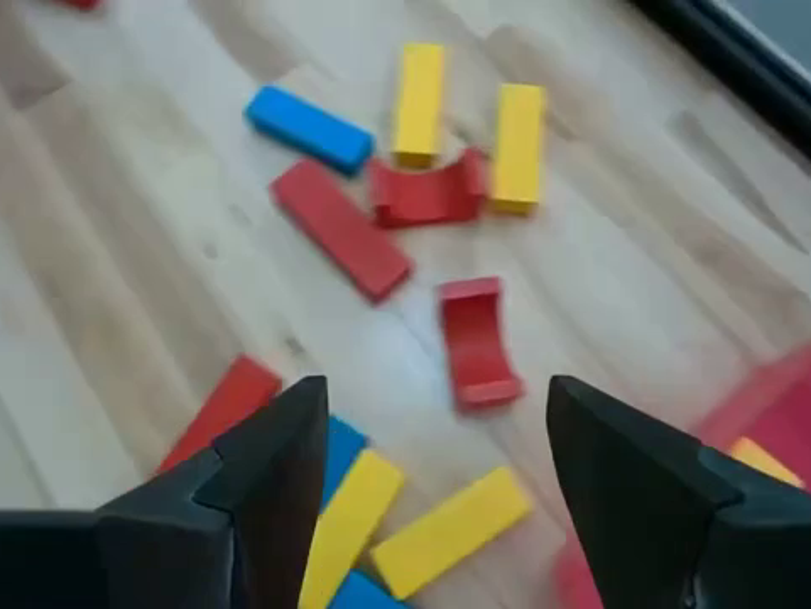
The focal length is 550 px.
[request] Which is horizontally closer to the left edge of the image, the blue block seen at <284, 117> or the yellow oblong block seen at <416, 146>?
[reply] the blue block
[request] Which way, rightward or leftward in the camera's view, must the yellow oblong block seen at <416, 146> be slid to knock into the blue block seen at <284, 117>?
[reply] leftward
